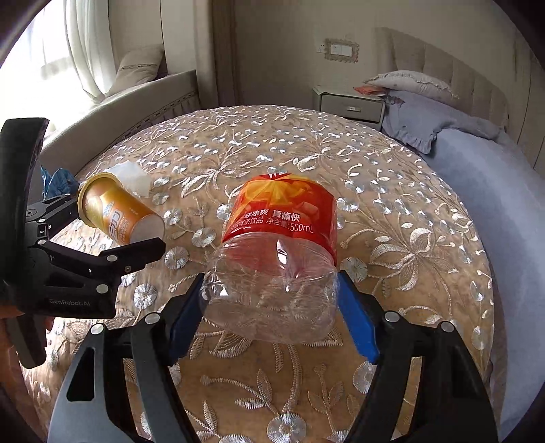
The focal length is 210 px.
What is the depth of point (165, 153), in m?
0.33
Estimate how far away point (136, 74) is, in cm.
83.0
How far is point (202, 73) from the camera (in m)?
0.85
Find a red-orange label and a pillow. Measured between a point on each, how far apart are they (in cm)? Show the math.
Red-orange label: at (290, 205), depth: about 11.6 cm
Pillow: at (139, 66), depth: about 82.9 cm
Offset in the image plane: about 128.9 cm
Depth offset = 82.9 - 11.6 = 71.3 cm
Distance = sqrt(offset in the image plane^2 + depth offset^2) = sqrt(128.9^2 + 71.3^2) = 147.3 cm
